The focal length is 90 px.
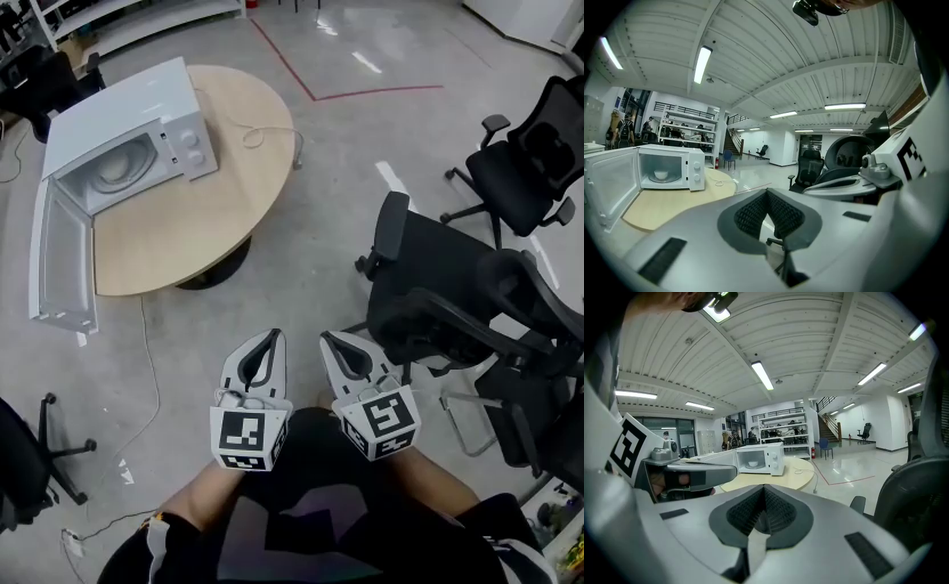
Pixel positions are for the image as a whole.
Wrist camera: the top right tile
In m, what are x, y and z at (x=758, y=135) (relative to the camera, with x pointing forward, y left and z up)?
(6.069, 0.535, 0.786)

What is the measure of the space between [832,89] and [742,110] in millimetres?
3803

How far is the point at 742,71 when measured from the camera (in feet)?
5.694

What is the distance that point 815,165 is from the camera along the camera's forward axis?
155.7 centimetres

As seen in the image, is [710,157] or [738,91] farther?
[710,157]

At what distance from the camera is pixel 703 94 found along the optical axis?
2661 mm

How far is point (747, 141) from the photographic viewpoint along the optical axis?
6.436m

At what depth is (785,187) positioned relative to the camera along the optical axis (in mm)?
2592

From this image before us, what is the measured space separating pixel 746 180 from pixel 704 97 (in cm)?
358.8

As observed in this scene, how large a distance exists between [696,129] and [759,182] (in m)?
2.769

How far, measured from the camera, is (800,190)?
1.410 metres

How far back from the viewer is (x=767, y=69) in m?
1.656

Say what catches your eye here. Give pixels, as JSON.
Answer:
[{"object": "bowl", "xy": [659, 175]}]

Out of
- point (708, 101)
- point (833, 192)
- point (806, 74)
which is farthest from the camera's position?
point (708, 101)

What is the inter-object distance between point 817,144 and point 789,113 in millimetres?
3031

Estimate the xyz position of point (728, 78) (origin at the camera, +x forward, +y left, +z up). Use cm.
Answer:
(194.0, 104.4, 193.4)

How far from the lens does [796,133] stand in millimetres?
5569

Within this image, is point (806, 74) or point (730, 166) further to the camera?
point (730, 166)
